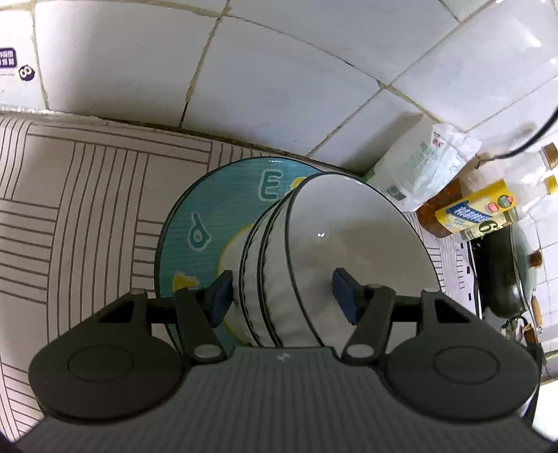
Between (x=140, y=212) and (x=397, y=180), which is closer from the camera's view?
(x=140, y=212)

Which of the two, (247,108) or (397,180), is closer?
(247,108)

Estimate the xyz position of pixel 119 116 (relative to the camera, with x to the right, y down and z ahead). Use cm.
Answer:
(-15.5, -10.2, 20.0)

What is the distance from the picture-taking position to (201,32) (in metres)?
0.140

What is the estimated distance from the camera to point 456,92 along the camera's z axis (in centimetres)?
19.5

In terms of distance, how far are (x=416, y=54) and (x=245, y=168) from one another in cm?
17.4

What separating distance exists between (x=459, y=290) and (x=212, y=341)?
0.517m

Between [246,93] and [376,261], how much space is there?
6.81 inches

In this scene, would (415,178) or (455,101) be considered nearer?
(455,101)

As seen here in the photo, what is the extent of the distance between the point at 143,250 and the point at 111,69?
152 millimetres

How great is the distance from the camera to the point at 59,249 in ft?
0.479

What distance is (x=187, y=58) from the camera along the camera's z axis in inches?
6.31

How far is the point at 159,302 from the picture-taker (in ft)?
0.290

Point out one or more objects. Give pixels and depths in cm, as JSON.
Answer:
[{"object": "plate", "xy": [215, 212], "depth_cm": 18.7}]

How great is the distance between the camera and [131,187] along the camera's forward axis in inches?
7.55

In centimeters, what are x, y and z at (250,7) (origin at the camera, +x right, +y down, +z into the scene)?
(-2.0, -14.0, 12.6)

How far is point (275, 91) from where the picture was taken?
8.14 inches

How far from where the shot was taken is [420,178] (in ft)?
0.871
